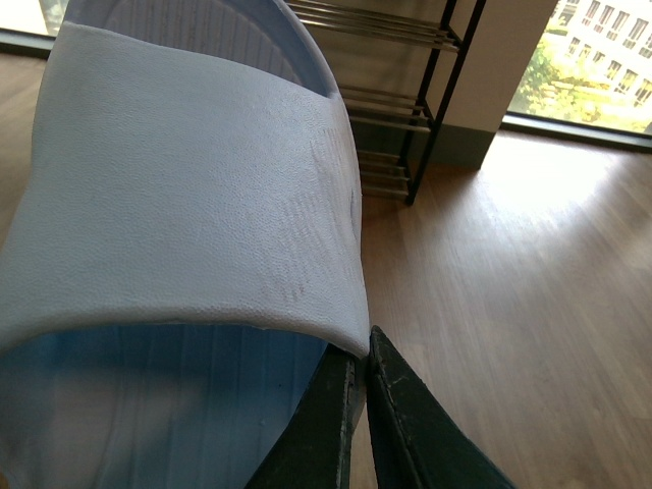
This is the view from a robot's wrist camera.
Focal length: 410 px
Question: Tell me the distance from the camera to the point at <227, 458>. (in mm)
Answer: 113

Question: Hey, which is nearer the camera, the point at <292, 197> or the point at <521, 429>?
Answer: point at <292, 197>

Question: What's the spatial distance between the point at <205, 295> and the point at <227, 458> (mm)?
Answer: 69

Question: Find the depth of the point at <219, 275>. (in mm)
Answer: 69

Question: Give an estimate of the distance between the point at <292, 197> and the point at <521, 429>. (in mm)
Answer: 634

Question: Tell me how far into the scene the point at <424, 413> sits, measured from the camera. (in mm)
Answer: 69

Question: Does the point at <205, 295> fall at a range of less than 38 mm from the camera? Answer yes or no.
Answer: No.

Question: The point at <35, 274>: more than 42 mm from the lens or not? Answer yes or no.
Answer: Yes.

